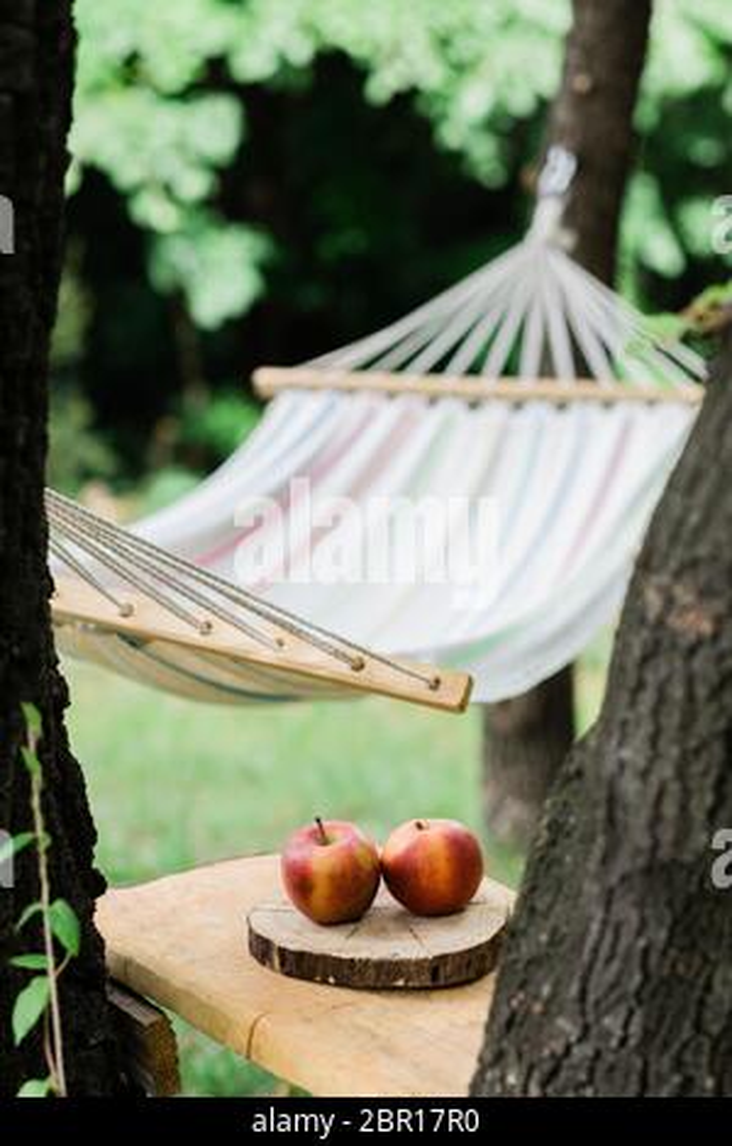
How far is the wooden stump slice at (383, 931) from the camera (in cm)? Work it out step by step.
Endpoints: (247, 948), (506, 926)
Real size ≈ 25.2 cm
Size in the image = √((506 − 247)² + (948 − 926)²) = 260 px
Focal length ≈ 2830 px
Depth = focal length × real size ÷ size in the image = 2830 × 25.2 ÷ 260 = 274.3 cm
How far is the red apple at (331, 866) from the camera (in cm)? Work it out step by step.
Endpoints: (330, 820), (330, 926)
Real size ≈ 10.4 cm
Size in the image = 926 − 820 = 106 px
Depth = focal length × real size ÷ size in the image = 2830 × 10.4 ÷ 106 = 277.7 cm
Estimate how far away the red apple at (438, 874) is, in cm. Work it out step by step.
Endpoints: (381, 866), (483, 866)
Real size ≈ 10.1 cm
Size in the image = 483 − 381 = 102 px
Depth = focal length × real size ÷ size in the image = 2830 × 10.1 ÷ 102 = 280.2 cm
